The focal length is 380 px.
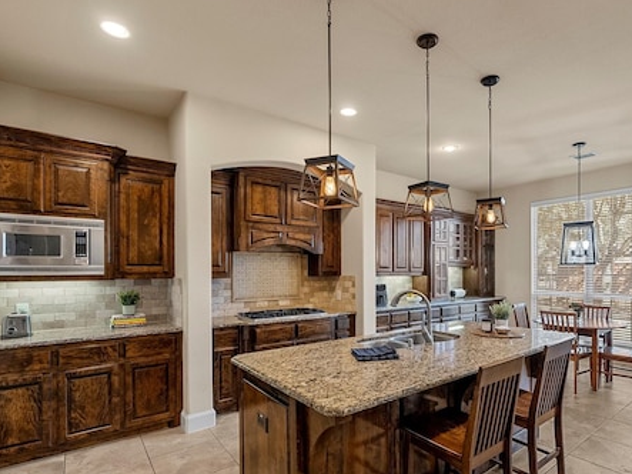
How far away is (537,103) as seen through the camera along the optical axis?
338 centimetres

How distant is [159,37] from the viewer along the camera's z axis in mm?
2780

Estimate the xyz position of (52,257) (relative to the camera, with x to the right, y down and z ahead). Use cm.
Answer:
(-201, 19, 327)

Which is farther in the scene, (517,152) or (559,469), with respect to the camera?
(517,152)

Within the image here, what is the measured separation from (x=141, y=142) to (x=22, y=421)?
2.57 metres

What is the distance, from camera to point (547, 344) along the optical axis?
6.86 feet

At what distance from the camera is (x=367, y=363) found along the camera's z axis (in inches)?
78.1

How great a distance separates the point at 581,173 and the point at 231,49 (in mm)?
5365

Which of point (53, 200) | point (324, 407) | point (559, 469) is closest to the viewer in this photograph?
point (324, 407)

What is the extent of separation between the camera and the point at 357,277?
14.6 ft

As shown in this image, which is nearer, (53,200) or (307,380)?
(307,380)

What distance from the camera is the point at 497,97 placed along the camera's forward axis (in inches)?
131

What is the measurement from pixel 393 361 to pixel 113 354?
2436mm

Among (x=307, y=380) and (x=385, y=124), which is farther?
(x=385, y=124)

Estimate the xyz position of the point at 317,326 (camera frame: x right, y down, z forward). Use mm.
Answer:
(44, 990, 4148)

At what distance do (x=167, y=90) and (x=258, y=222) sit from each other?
1400mm

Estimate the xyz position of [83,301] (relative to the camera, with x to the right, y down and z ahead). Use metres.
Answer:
(-2.07, 0.62, 3.74)

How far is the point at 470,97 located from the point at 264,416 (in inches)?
120

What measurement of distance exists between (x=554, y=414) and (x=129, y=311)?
3.56 meters

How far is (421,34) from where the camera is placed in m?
2.54

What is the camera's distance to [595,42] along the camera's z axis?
8.03 ft

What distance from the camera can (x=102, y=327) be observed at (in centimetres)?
363

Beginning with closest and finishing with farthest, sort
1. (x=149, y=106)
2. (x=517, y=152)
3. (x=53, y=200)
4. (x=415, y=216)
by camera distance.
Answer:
(x=53, y=200)
(x=149, y=106)
(x=517, y=152)
(x=415, y=216)
